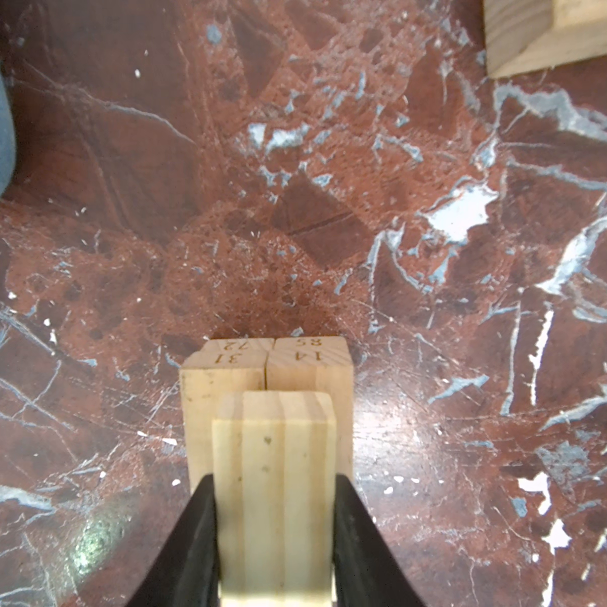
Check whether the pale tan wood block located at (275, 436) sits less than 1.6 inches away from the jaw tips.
Yes
